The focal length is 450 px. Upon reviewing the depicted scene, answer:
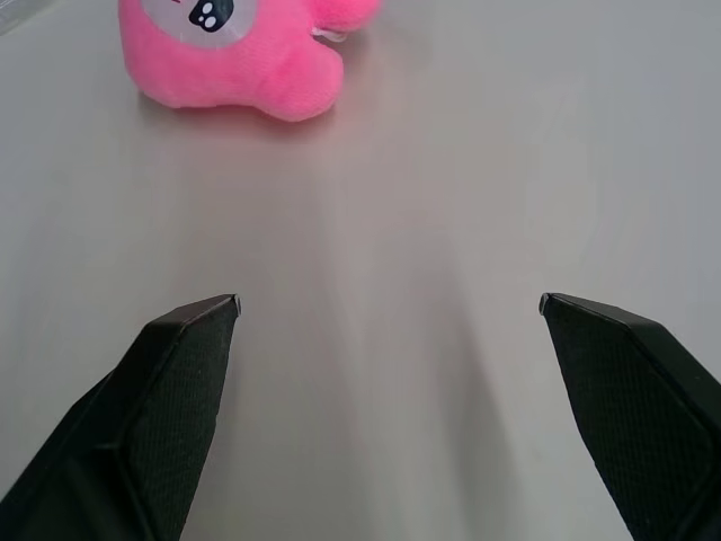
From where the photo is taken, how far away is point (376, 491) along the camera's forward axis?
125mm

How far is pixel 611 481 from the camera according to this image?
75 mm

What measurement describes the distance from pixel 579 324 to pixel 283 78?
0.135 metres

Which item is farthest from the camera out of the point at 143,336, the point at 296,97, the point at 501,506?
the point at 296,97

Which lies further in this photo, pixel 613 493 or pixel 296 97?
pixel 296 97

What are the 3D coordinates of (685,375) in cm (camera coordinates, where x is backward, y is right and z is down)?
(-6.4, 4.8, 1.5)

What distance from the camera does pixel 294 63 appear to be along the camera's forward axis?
166 millimetres

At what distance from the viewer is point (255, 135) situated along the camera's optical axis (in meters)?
0.191

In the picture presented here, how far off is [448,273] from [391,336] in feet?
0.102

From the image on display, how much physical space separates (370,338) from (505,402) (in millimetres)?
46

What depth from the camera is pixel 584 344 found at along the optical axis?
0.278ft

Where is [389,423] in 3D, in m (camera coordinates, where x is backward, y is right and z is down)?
(-0.134, 0.010, 0.046)

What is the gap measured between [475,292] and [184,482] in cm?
11.0

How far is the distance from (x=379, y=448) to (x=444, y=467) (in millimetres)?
19

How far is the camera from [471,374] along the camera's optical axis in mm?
139

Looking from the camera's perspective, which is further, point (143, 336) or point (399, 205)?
point (399, 205)

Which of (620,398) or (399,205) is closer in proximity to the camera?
(620,398)

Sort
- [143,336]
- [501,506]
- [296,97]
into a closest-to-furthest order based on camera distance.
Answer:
[143,336] < [501,506] < [296,97]

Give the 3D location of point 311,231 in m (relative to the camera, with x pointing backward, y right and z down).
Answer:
(-0.168, -0.016, -0.014)

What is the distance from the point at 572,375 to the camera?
8.9 centimetres

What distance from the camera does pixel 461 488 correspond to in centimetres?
12.5

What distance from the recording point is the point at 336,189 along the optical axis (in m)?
0.177

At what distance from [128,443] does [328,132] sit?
0.519 ft
